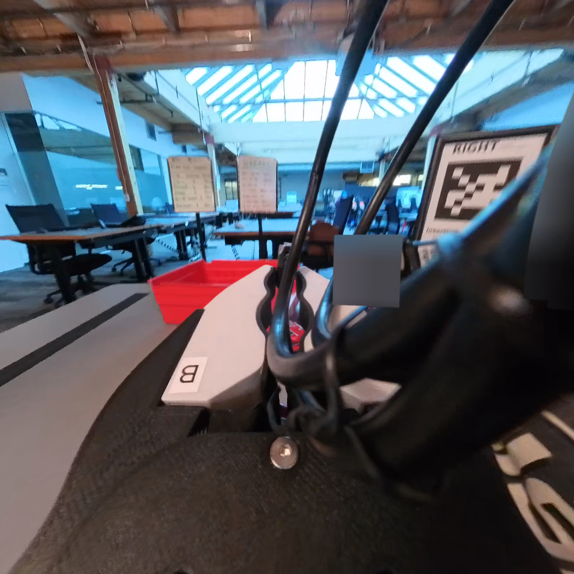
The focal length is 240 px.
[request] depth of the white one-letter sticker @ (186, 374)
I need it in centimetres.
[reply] Its depth is about 7.0 cm.
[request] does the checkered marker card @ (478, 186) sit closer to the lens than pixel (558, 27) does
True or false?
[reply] True
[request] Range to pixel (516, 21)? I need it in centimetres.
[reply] The camera is 309.2 cm from pixel (516, 21).
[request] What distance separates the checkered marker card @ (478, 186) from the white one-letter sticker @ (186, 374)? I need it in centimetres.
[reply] It's about 81.2 cm.
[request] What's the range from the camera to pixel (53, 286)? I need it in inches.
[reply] 121.3 in from the camera.
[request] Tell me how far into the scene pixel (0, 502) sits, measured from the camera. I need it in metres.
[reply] About 0.213 m from the camera.
